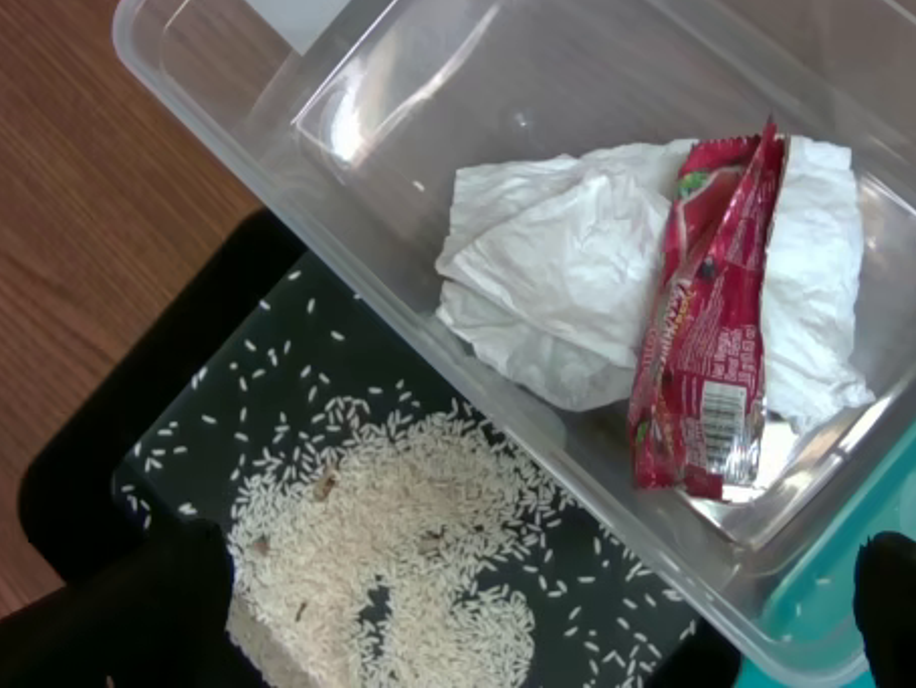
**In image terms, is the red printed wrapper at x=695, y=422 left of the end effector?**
No.

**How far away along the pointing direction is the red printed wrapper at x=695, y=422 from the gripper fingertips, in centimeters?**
12.7

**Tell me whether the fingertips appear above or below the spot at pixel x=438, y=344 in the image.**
Below.

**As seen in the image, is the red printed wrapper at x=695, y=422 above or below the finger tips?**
Above.

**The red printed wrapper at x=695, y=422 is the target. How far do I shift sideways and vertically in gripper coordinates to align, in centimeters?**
right: 5.4, then down: 6.3

